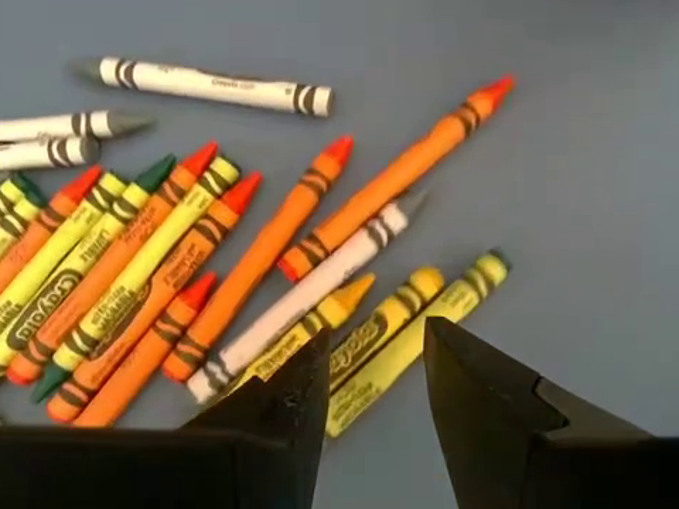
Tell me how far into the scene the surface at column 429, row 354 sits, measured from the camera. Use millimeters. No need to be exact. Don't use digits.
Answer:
ninety-nine millimetres
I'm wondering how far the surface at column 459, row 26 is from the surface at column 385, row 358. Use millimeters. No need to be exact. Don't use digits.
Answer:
one hundred nine millimetres
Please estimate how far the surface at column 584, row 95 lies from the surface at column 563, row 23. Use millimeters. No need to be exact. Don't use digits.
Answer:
twenty-six millimetres
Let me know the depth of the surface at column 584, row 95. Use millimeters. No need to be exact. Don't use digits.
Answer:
one hundred forty-four millimetres
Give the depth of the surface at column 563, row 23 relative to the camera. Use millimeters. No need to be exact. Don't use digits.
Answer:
one hundred forty-nine millimetres
